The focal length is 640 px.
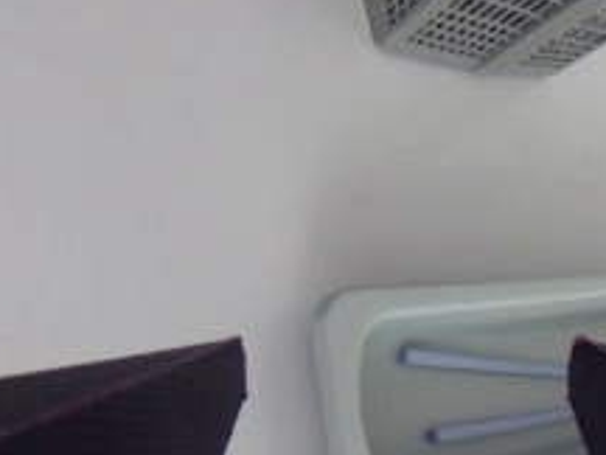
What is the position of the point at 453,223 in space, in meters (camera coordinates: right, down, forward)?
(0.073, -0.002, 0.307)

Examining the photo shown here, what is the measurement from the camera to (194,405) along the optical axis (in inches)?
3.74

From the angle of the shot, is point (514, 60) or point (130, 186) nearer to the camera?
point (130, 186)

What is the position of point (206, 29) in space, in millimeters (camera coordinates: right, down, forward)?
(-45, -87, 275)

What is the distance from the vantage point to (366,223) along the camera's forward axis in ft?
0.929

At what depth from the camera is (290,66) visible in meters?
0.290

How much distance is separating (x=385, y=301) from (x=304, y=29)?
14.4cm

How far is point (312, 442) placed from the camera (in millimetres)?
240

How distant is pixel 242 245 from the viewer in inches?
9.96

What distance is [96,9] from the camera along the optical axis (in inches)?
9.94

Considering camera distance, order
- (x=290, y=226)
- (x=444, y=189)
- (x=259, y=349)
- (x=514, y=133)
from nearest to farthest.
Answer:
(x=259, y=349) < (x=290, y=226) < (x=444, y=189) < (x=514, y=133)

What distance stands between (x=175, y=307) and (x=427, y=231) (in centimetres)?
12.8

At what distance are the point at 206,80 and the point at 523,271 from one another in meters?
0.186

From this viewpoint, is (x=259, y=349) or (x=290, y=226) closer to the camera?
(x=259, y=349)

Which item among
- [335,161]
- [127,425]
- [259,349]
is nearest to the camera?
[127,425]

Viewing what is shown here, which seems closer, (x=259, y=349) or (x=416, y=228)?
(x=259, y=349)

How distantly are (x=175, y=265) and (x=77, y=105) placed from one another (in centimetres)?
7.3

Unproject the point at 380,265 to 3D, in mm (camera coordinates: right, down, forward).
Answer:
(34, 17, 281)

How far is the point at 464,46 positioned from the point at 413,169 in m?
0.074

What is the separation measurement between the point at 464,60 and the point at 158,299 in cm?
20.9

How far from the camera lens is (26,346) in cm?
20.4

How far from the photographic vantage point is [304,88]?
0.290 m

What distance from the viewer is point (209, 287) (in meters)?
0.242
